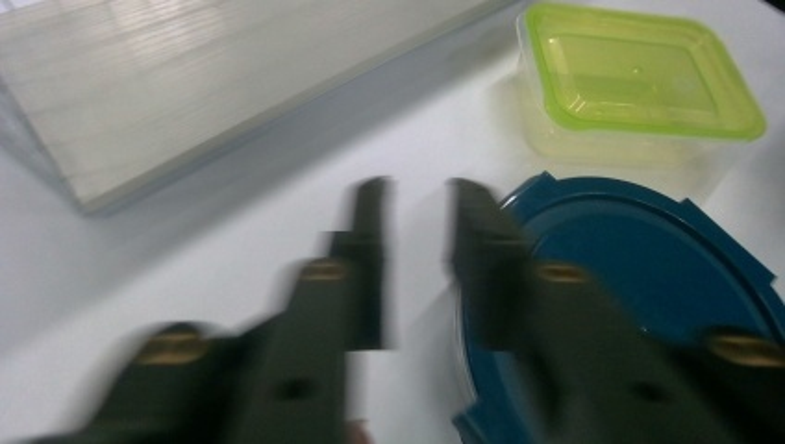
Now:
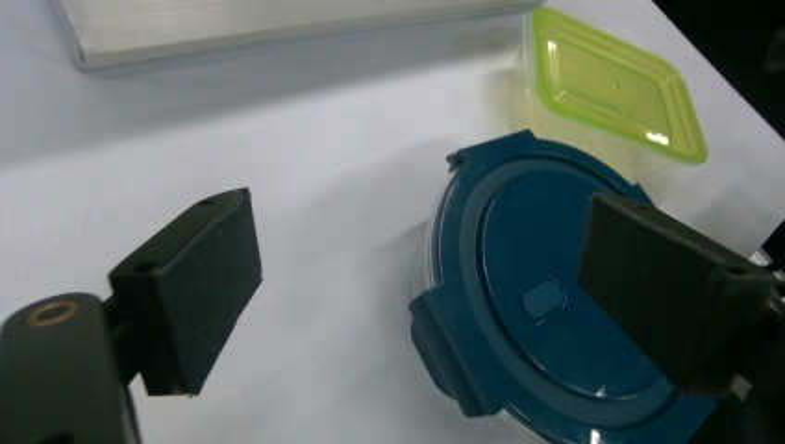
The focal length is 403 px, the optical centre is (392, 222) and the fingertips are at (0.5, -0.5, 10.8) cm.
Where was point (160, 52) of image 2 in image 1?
[152, 176]
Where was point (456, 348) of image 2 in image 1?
out of view
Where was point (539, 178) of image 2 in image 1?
[569, 230]
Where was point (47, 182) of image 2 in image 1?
[73, 342]
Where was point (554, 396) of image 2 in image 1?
out of view
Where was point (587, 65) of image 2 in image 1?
[599, 55]
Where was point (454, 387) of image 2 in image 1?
out of view
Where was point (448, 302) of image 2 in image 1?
[493, 421]
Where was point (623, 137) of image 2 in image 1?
[659, 134]
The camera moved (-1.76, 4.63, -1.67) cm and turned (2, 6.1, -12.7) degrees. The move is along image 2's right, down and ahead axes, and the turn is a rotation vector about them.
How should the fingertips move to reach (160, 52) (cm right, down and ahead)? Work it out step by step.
Same point in image 1: (152, 176)
Lens distortion: small
Corrected for the turn = (152, 176) rotated by (-2, -6.1, 12.7) degrees = (108, 127)
Shift in y = 127 - 52 = 75 px
Pixels from centre = 127 - 222 = -95 px
Depth = (focal length * move down - pixels from centre * move ahead) / shift = (403 * 4.63 - (-95) * (-1.67)) / 75 = (1865.89 - 158.65) / 75 = 1707.24 / 75 = 22.8 cm
Right of the camera ~ -13.3 cm
Down from the camera ~ -9.7 cm
From the fingertips = (right, down, depth) - fingertips = (-13.3, -9.7, 22.8) - (0.5, -0.5, 10.8) = (-13.8, -9.2, 12.0) cm
Between the fingers? no
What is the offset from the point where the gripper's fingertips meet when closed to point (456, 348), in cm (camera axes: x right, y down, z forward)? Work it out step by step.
Same point in image 1: out of view, so can't triangulate
Depth by eye ~ 14.9 cm
Right of the camera = (x - centre x) * depth / focal length = (456 - 392) * 14.9 / 403 = 2.4 cm
Down from the camera = (y - centre y) * depth / focal length = (348 - 222) * 14.9 / 403 = 4.7 cm
From the fingertips = (right, down, depth) - fingertips = (2.4, 4.7, 14.9) - (0.5, -0.5, 10.8) = (1.9, 5.2, 4.1) cm
Between the fingers? no
